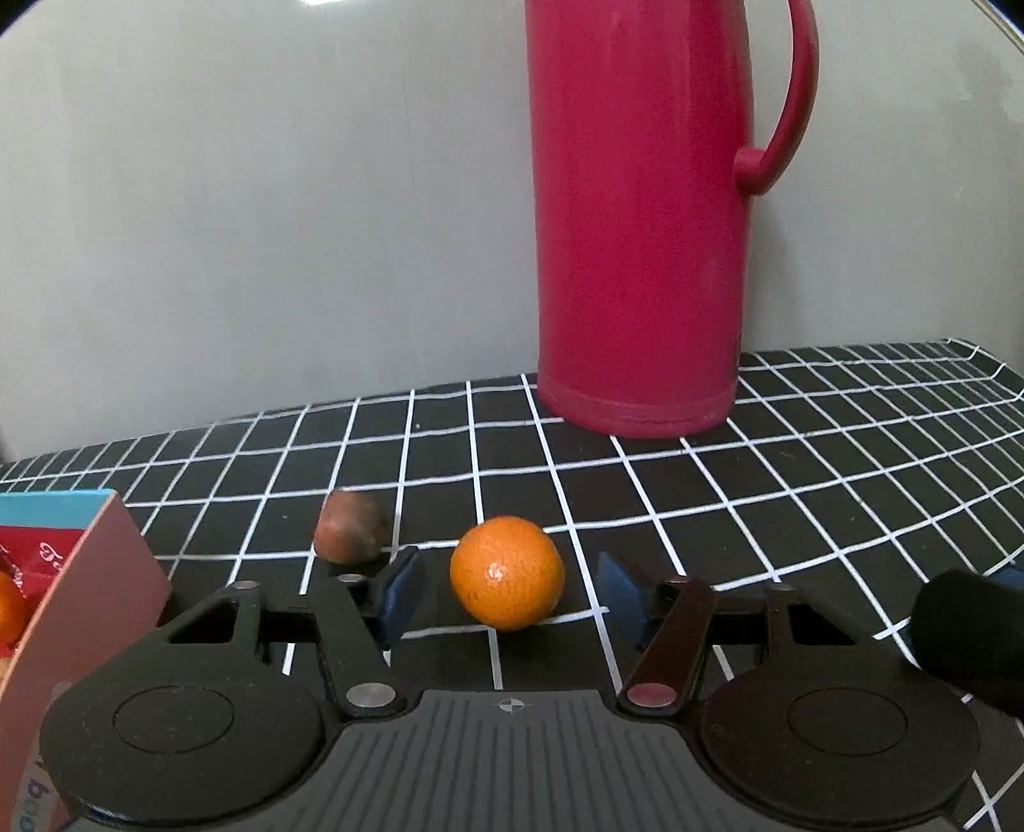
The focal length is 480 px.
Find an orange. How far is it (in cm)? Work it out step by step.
Pixel: (506, 570)
Edges: (478, 526), (536, 623)
Apparent size = sqrt((536 - 478)**2 + (623 - 526)**2) = 113 px
Actual size ~ 3.7 cm
Distance from the camera = focal length * actual size / apparent size = 480 * 3.7 / 113 = 15.7 cm
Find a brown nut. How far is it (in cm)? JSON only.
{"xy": [350, 536], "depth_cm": 17.8}
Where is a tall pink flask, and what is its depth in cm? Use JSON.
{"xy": [648, 171], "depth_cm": 19.3}
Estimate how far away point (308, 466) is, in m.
0.26
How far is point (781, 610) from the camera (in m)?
0.08
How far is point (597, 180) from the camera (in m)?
0.20
